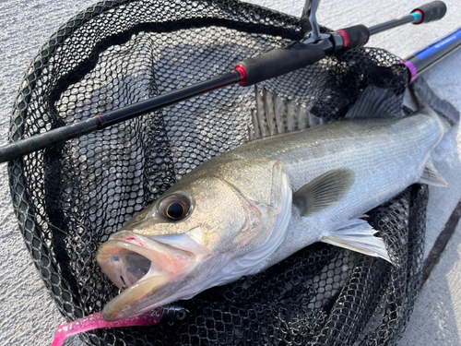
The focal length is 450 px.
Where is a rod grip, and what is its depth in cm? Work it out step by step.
Location: (282, 61)
Endpoints: (241, 82), (331, 45)
Span in pixels = sqrt((331 - 241)^2 + (82 - 45)^2) = 97 px
Physical span ≈ 12.5 cm
Depth = focal length * physical span / span in pixels = 450 * 12.5 / 97 = 58.0 cm
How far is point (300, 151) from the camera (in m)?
0.546
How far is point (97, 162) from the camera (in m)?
0.562
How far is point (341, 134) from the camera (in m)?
0.588
